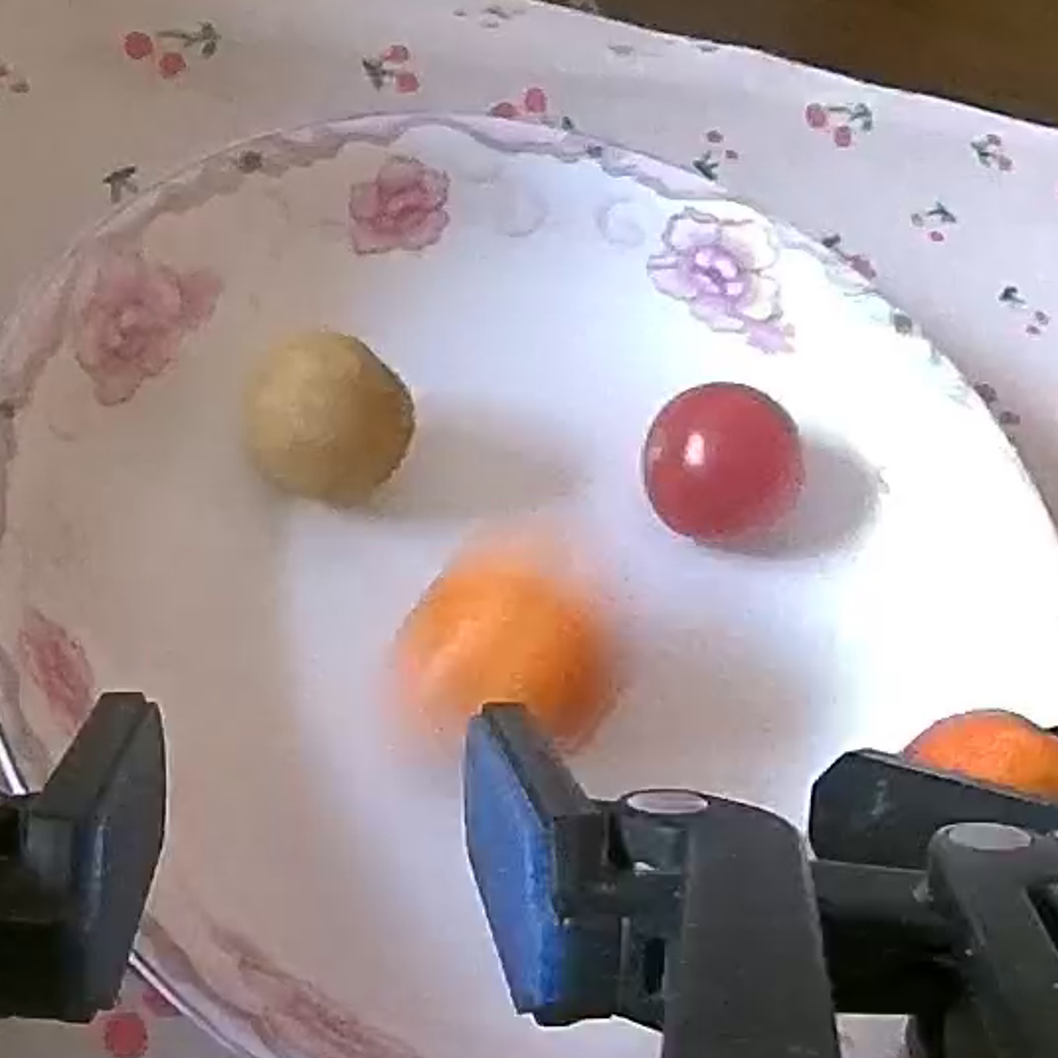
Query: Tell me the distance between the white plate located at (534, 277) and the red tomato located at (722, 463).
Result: approx 0.054 m
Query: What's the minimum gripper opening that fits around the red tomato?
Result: 0.028 m wide.
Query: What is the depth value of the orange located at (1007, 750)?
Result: It's about 0.175 m away.
